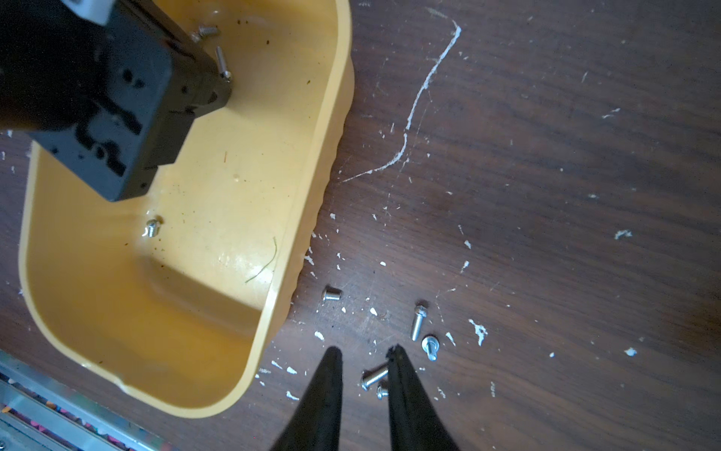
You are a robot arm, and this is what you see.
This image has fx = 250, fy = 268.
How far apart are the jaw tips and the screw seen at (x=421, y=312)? 0.093 m
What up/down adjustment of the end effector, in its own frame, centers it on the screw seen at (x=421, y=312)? down: 0.044 m
